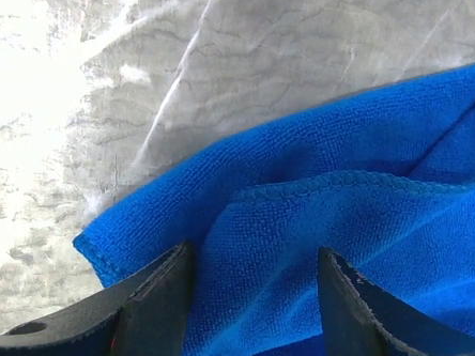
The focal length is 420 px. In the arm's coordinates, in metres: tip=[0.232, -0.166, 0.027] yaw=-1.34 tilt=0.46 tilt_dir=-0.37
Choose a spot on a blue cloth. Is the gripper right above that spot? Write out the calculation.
Blue cloth: at (461, 185)
Spot straight below the gripper: (254, 254)
Gap right in the image: about 0.071 m
Gap up in the image: about 0.023 m
Image right, in the arm's axes = (cos(yaw), sin(yaw)) = (cos(-1.34), sin(-1.34)) = (0.229, -0.973)
Image up, in the arm's axes = (-sin(yaw), cos(yaw)) = (0.973, 0.229)
Move = gap right * image right + gap up * image up = 0.071 * (0.229, -0.973) + 0.023 * (0.973, 0.229) = (0.039, -0.064) m
New position = tip + move = (0.232, -0.166) + (0.039, -0.064) = (0.271, -0.230) m
Length of the move = sqrt(0.039^2 + (-0.064)^2) = 0.075 m
Lined up (within 0.02 m)? 0.075 >= 0.02, so no
